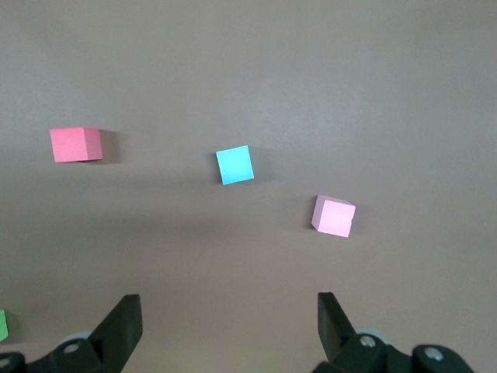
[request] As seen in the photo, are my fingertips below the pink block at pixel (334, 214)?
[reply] yes
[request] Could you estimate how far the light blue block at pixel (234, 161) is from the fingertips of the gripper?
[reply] 0.391 metres
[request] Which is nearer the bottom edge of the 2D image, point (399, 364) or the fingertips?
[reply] point (399, 364)
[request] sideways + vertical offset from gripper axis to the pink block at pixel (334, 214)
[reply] right: 0.170 metres / down: 0.034 metres
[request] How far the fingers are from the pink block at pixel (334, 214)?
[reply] 0.426 metres
